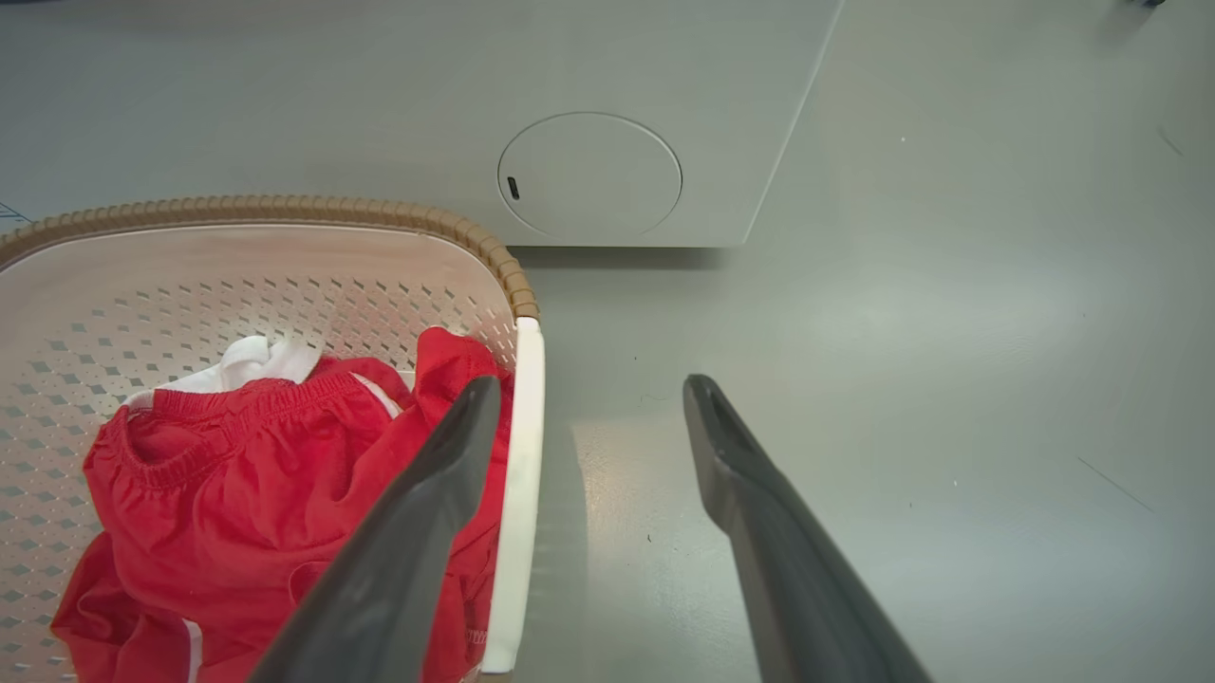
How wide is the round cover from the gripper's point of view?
The round cover has a width of 4.1 in.

